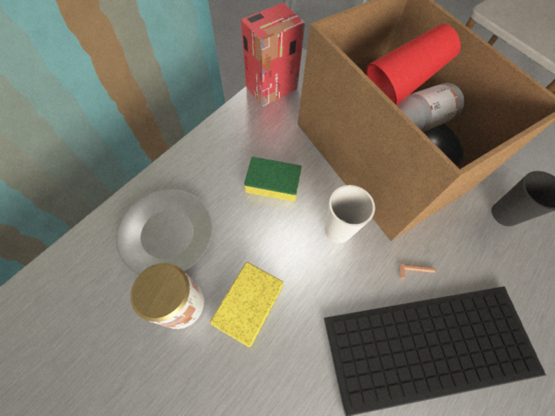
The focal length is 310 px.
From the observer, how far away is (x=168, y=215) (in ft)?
1.824

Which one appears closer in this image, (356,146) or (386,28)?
(356,146)

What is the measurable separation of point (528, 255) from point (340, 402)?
410 millimetres

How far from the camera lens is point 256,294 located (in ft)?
1.568

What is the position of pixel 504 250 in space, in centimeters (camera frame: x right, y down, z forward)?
(39.6, 7.5, 55.0)

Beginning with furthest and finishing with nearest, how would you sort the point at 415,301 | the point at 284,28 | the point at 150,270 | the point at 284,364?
the point at 284,28 > the point at 415,301 > the point at 284,364 > the point at 150,270

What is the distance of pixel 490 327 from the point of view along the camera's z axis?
47.8cm

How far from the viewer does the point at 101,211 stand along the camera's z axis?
56.0cm

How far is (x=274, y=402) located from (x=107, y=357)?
251mm

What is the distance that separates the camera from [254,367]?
46.1cm

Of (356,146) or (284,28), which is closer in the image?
(356,146)

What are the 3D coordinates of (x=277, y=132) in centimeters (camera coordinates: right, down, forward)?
(-0.1, -15.5, 64.7)

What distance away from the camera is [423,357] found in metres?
0.458

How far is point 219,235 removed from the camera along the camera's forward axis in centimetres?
54.7

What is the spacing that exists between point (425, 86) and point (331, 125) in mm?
195

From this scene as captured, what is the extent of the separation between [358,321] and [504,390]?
228 mm

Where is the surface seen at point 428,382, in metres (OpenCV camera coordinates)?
(0.213, 0.246, 0.444)

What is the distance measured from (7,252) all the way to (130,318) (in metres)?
0.636

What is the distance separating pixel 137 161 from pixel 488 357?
103.8cm

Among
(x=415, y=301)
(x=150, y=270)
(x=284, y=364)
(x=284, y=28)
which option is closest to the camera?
(x=150, y=270)

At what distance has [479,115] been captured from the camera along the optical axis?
19.99 inches

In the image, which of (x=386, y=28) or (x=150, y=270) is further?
(x=386, y=28)

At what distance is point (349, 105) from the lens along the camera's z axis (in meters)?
0.470
